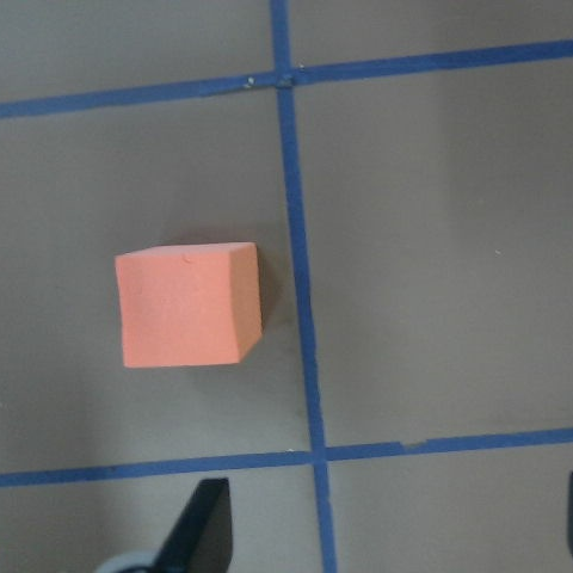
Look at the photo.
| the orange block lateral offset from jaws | Left by 10 cm. |
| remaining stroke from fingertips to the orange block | 13 cm. |
